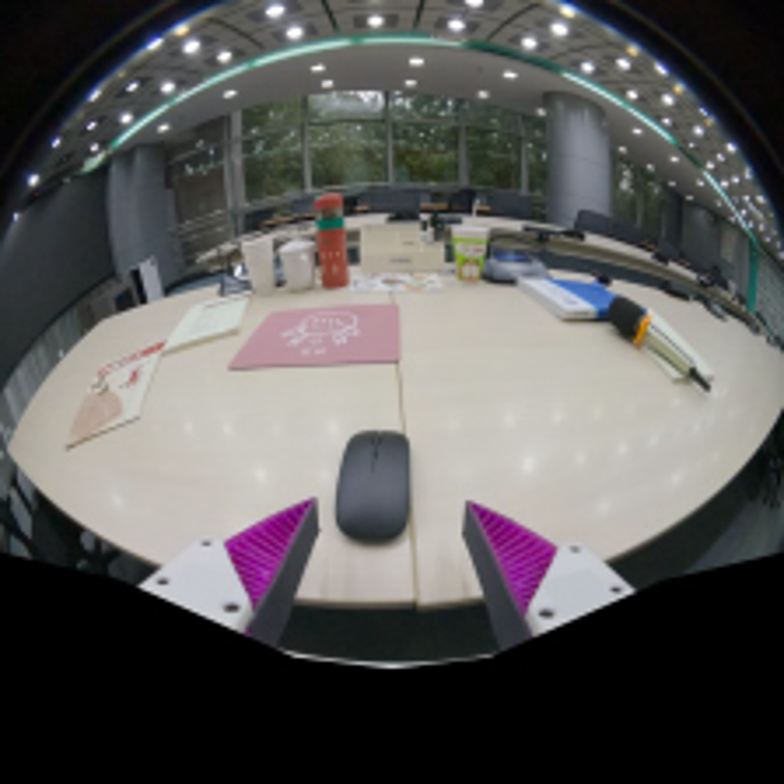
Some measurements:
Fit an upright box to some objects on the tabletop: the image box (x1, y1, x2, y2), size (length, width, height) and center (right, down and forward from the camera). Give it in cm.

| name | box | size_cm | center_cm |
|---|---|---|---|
| black computer mouse | [336, 430, 410, 542] | [9.4, 5.4, 2.8] | [-1.3, 7.5, 23.9] |

